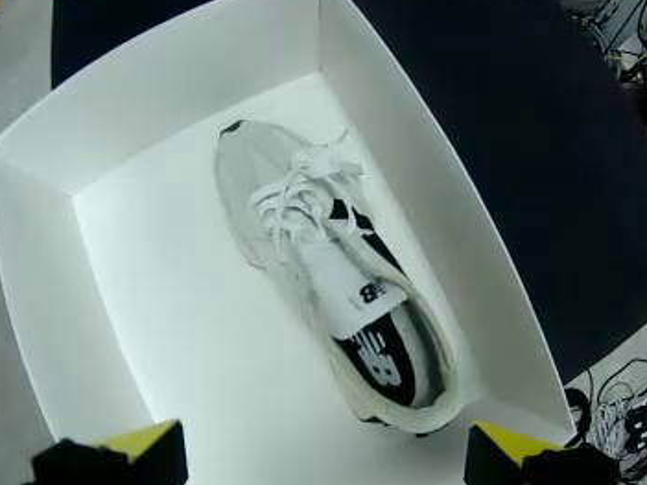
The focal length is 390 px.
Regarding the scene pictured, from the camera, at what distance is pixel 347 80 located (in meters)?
0.329

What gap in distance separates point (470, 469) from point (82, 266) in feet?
1.208

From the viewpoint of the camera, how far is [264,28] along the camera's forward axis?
293 mm

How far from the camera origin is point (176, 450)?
89 mm

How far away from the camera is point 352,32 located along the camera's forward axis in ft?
0.870

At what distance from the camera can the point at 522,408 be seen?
24.5 centimetres

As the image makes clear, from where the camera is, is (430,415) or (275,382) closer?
(430,415)

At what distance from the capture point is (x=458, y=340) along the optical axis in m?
0.328

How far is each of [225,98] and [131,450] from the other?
353 mm

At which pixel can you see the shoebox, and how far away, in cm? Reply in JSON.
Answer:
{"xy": [37, 303], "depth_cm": 23.4}

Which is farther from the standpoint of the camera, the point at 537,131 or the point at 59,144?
the point at 537,131

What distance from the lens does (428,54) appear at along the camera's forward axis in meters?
0.395

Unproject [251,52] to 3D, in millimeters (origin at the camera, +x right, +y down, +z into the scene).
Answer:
(-63, -172, 316)

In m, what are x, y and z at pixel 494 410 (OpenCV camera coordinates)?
(0.145, 0.136, 0.281)

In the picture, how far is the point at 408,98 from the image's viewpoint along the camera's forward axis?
0.780ft

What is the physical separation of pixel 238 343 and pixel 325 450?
124 mm

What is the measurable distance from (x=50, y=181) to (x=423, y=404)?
39.8cm

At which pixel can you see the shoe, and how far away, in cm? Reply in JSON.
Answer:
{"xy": [340, 290], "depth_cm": 24.5}

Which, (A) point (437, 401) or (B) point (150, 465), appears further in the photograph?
(A) point (437, 401)
